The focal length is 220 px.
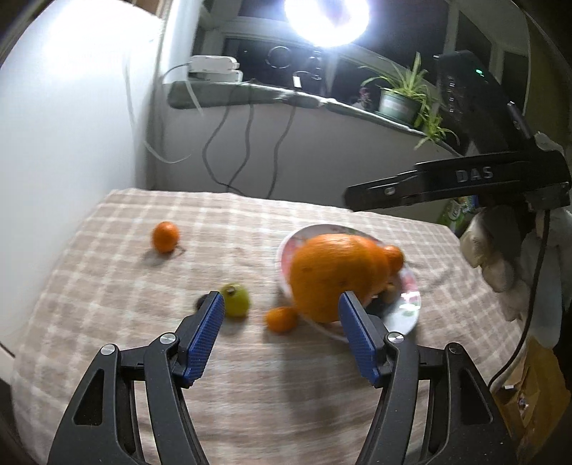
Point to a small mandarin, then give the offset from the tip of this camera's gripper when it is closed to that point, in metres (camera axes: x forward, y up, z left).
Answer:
(282, 318), offset (0.061, -0.038, -0.001)

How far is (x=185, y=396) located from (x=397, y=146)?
795mm

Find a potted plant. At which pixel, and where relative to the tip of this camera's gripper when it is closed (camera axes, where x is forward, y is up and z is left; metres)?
(400, 100), offset (0.429, 0.502, -0.402)

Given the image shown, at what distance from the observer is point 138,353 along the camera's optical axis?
0.066 meters

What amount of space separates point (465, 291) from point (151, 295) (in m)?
0.482

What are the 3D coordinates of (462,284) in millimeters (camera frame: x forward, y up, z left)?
(304, -87, -341)

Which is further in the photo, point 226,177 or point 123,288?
point 226,177

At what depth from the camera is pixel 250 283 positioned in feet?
0.783

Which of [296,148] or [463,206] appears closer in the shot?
[296,148]

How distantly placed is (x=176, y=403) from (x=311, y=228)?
0.850 feet

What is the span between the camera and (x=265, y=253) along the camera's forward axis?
280 millimetres

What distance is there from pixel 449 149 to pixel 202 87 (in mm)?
894

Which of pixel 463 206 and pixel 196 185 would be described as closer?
pixel 196 185

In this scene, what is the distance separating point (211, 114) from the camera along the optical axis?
49.0cm

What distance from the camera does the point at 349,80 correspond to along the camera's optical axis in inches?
41.58

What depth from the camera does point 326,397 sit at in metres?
0.149

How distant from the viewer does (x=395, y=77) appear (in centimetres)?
101.8

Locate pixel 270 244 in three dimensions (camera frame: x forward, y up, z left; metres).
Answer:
(0.296, -0.008, 0.015)

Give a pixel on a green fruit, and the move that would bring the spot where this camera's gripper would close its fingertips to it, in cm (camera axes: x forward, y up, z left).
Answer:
[236, 299], offset (6.2, -2.1, 4.1)

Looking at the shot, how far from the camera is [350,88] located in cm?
108.3

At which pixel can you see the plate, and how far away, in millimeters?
(408, 304), 218 millimeters
